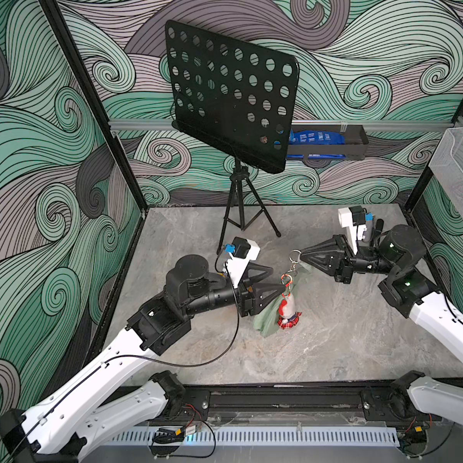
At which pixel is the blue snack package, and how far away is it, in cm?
(304, 137), 93.8 cm
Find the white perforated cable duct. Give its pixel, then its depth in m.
(373, 435), 0.709 m
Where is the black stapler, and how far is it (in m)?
(377, 229), 1.103 m
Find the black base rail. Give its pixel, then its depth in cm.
(337, 403), 75.9 cm
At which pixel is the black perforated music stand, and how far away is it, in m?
(240, 98), 0.682 m
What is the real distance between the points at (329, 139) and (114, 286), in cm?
93.1
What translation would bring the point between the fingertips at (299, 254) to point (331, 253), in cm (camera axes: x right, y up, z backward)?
6.1, 0.3, 2.7
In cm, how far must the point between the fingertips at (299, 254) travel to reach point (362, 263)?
12.7
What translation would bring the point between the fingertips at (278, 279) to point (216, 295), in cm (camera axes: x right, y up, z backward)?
-12.1, -1.8, 7.2
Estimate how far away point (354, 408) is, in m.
0.756
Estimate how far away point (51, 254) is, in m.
0.743
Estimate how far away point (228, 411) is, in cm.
74.7
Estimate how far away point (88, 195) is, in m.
0.901
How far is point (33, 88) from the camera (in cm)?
68.7
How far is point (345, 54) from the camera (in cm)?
82.0
